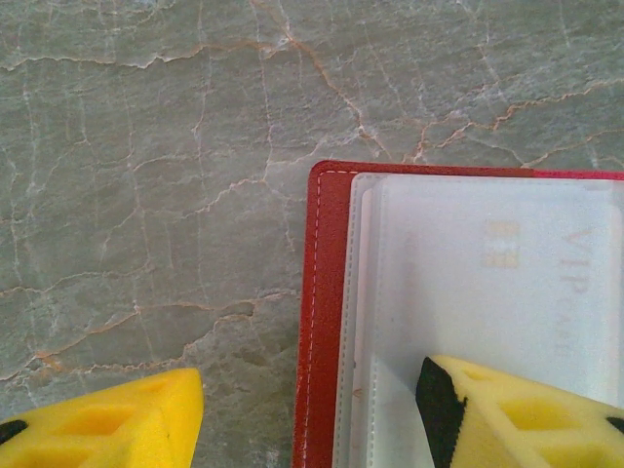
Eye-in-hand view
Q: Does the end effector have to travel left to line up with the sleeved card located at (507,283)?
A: no
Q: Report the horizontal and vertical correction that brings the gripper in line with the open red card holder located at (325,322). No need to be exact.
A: right by 4mm, then up by 3mm
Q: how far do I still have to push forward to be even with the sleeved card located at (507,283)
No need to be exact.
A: 7mm
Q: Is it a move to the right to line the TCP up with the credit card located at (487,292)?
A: yes
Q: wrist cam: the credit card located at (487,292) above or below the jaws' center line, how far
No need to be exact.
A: up by 20mm
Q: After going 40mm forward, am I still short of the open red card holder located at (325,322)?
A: no
